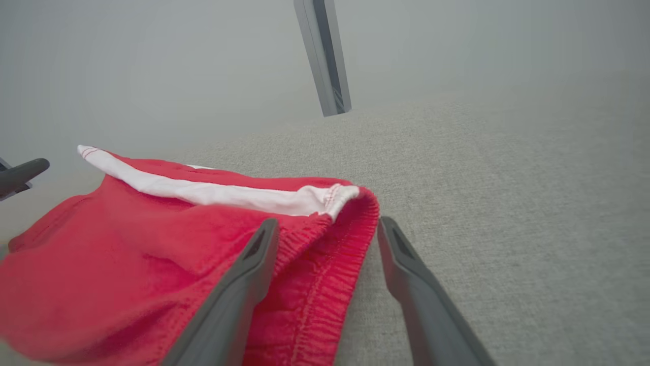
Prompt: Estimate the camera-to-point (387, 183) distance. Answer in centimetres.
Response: 17.9 cm

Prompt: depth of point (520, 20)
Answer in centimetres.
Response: 45.1 cm

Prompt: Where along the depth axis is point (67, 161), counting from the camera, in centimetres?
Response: 70.3 cm

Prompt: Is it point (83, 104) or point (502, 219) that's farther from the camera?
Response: point (83, 104)

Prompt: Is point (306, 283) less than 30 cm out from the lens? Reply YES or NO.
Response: YES

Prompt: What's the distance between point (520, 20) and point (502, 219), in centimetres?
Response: 54.9 cm

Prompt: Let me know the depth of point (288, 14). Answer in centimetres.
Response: 46.9 cm

